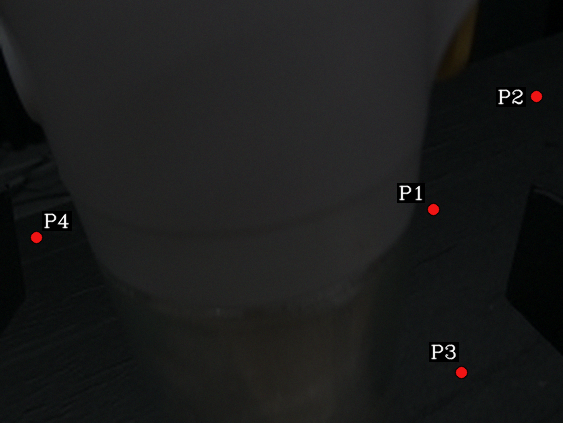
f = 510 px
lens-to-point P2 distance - 36.4 centimeters.
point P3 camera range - 20.7 centimeters.
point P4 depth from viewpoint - 29.4 centimeters.
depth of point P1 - 28.4 centimeters.
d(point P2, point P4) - 34.2 centimeters.
